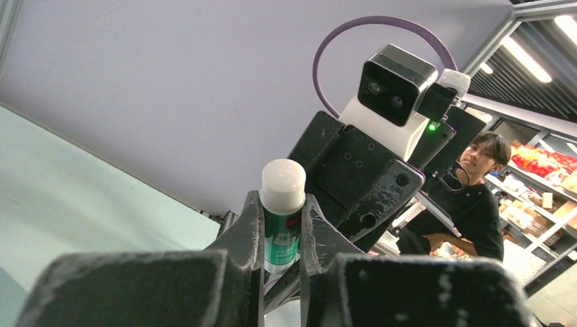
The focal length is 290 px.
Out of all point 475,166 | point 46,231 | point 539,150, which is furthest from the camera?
point 539,150

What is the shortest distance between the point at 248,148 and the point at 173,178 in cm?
25.2

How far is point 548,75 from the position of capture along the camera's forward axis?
10.380 feet

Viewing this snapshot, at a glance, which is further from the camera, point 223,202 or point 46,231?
point 223,202

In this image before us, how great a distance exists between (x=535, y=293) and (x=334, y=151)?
14.350ft

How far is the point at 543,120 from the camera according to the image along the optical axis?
12.729ft

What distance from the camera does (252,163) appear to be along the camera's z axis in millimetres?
887

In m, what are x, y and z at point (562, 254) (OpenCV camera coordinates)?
(2.972, 0.990, 3.175)

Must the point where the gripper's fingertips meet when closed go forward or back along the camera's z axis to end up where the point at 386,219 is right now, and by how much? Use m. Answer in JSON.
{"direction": "forward", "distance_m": 0.038}

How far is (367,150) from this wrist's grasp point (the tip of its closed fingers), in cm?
8.1

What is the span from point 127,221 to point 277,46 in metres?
0.562

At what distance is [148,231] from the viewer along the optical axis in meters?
0.687

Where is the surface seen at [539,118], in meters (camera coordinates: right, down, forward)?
(3.363, -0.606, 3.908)

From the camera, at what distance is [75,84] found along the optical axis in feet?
2.561

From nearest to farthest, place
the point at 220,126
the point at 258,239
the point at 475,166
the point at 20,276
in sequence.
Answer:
the point at 258,239
the point at 20,276
the point at 220,126
the point at 475,166

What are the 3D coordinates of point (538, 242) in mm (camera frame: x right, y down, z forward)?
(2749, 875, 3213)

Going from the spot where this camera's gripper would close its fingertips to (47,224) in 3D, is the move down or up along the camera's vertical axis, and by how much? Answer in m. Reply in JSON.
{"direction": "down", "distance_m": 0.097}

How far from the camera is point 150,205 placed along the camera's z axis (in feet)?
2.499

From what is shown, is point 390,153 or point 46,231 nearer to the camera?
point 390,153

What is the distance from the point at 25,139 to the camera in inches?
27.14

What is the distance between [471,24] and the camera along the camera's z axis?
0.751 meters

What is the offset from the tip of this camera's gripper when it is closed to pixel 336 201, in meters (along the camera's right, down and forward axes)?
(0.034, 0.008, 0.058)

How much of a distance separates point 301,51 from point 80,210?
63.5cm

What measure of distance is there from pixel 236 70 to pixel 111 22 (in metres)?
0.325

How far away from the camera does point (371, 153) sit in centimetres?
20.1

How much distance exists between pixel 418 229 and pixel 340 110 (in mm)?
1041

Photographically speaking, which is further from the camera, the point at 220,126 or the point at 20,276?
the point at 220,126
